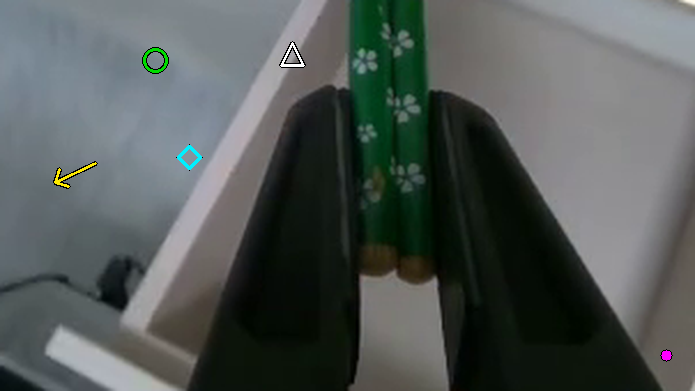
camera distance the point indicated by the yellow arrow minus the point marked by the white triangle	50.8 centimetres.
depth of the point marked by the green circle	106.8 centimetres.
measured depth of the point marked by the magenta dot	52.5 centimetres.
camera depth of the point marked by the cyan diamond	103.2 centimetres.
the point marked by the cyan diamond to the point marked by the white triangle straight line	52.8 centimetres.
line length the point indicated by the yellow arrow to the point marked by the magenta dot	82.2 centimetres.
